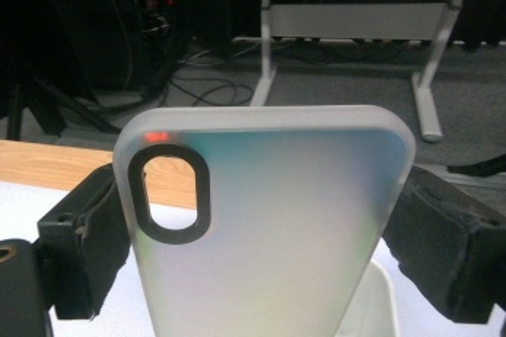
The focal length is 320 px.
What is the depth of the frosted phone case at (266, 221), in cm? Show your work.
Real size ~ 6.6 cm
Opposite edges: (128, 223), (387, 220)
Apparent size = sqrt((387 - 128)**2 + (223 - 220)**2) = 259 px
Distance = focal length * real size / apparent size = 320 * 6.6 / 259 = 8.2 cm
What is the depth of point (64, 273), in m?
0.068
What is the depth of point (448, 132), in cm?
130.1
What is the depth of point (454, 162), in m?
1.190
